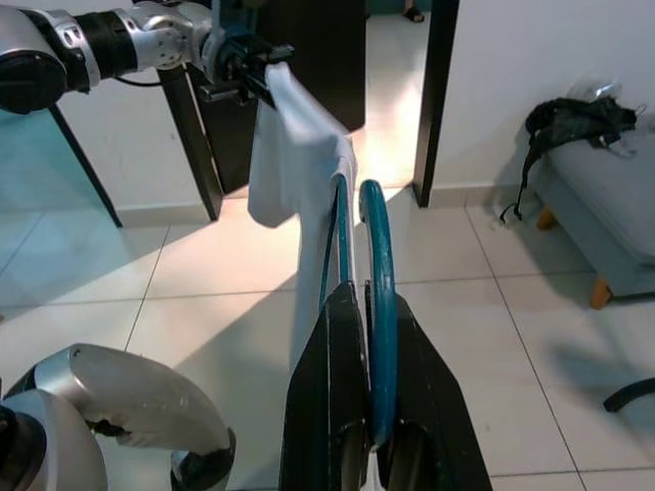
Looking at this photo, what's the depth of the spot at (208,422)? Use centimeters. 60.3 cm.
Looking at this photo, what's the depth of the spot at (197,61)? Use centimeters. 43.6 cm.
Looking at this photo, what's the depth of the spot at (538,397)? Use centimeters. 96.6 cm.
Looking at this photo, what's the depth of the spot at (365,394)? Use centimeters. 6.9 cm.
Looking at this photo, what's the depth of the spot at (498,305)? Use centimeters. 113.7 cm.
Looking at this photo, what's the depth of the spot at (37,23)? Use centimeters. 35.0 cm.
